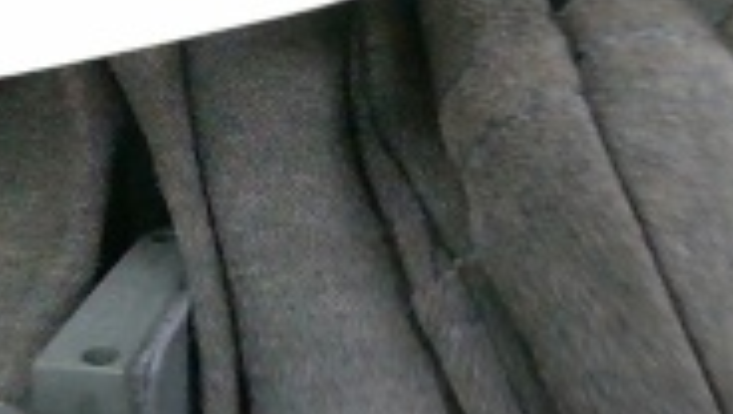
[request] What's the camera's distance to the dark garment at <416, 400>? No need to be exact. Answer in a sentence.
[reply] In this image, the depth of the dark garment at <416, 400> is roughly 8 centimeters.
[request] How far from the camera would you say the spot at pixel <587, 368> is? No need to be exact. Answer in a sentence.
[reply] The distance between the lens and the spot at pixel <587, 368> is 8 centimeters.
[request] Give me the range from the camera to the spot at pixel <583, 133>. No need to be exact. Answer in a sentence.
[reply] The camera's distance to the spot at pixel <583, 133> comes out to 8 centimeters.
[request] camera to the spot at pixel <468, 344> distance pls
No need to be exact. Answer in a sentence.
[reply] Seen from the camera, the spot at pixel <468, 344> lies at a depth of 8 centimeters.
